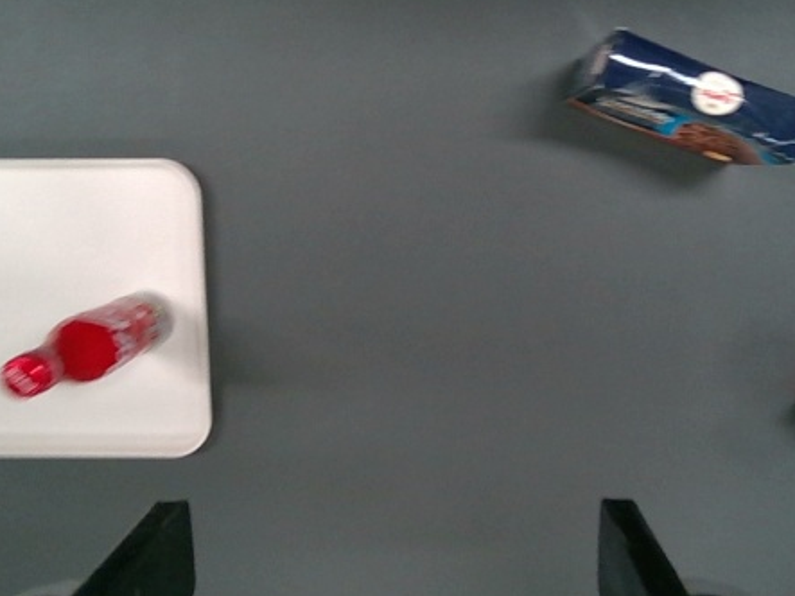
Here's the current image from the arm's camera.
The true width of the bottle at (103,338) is 4.8 cm.
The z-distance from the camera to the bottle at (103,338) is 50.0 cm.
